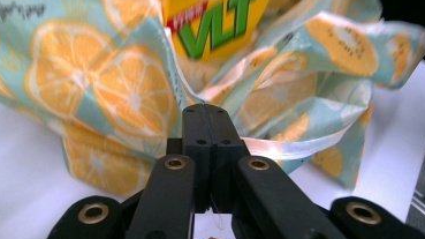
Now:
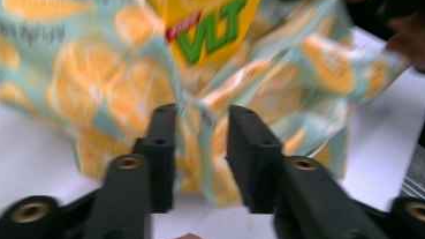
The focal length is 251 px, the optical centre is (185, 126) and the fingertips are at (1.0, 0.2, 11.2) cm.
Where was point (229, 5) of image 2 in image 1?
out of view
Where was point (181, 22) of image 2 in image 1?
[184, 13]
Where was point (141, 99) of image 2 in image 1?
[132, 92]
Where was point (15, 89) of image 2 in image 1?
out of view
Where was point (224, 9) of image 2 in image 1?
[231, 1]
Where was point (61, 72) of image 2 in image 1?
[42, 56]
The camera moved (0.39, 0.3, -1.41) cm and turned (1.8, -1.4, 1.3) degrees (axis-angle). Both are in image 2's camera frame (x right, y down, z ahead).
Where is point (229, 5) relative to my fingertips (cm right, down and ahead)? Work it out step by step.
In image 1: out of view, so can't triangulate
Estimated depth ~ 15.6 cm
Right of the camera = (x - centre x) * depth / focal length = (229 - 185) * 15.6 / 251 = 2.7 cm
Down from the camera = (y - centre y) * depth / focal length = (5 - 126) * 15.6 / 251 = -7.5 cm
From the fingertips = (right, down, depth) - fingertips = (2.7, -7.5, 15.6) - (1.0, 0.2, 11.2) = (1.7, -7.7, 4.4) cm
Is that point where the fingertips would close? no
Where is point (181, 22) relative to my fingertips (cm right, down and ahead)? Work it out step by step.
In image 1: (184, 13)
Lens distortion: small
Corrected for the turn = (184, 13) rotated by (-1.8, 1.4, -1.3) degrees = (188, 22)
Parallax in x = 188 - 181 = 7 px, too small to triangulate
Estimated depth ~ 14.8 cm
Right of the camera = (x - centre x) * depth / focal length = (181 - 185) * 14.8 / 251 = -0.2 cm
Down from the camera = (y - centre y) * depth / focal length = (22 - 126) * 14.8 / 251 = -6.1 cm
From the fingertips = (right, down, depth) - fingertips = (-0.2, -6.1, 14.8) - (1.0, 0.2, 11.2) = (-1.2, -6.3, 3.6) cm
Is that point where the fingertips would close? no
